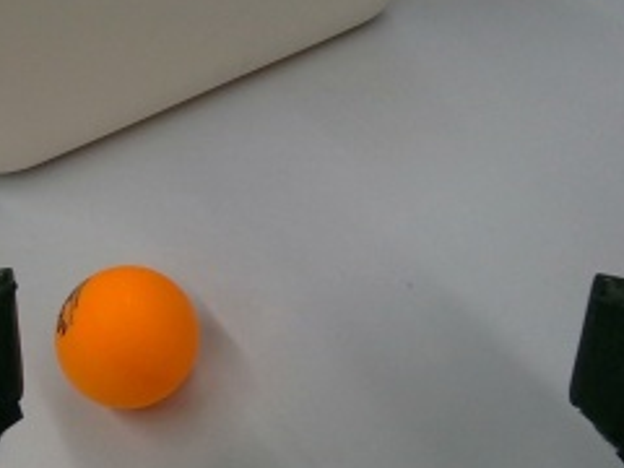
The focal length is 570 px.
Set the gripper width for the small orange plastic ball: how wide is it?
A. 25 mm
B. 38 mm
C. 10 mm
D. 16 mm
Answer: B
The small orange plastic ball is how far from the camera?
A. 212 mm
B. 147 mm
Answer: B
